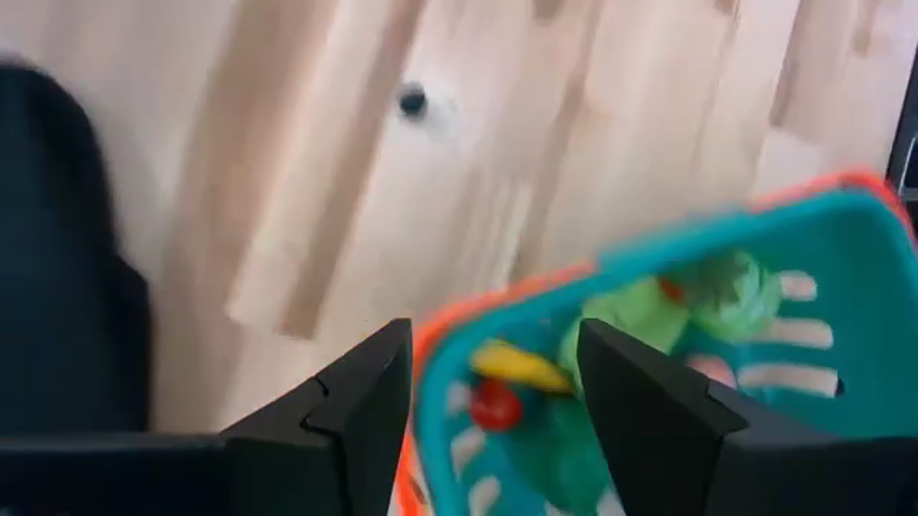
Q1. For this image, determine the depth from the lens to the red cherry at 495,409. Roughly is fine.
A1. 0.25 m

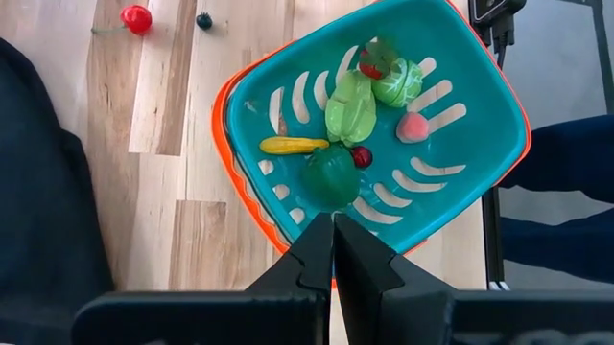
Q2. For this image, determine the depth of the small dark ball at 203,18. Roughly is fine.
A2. 0.30 m

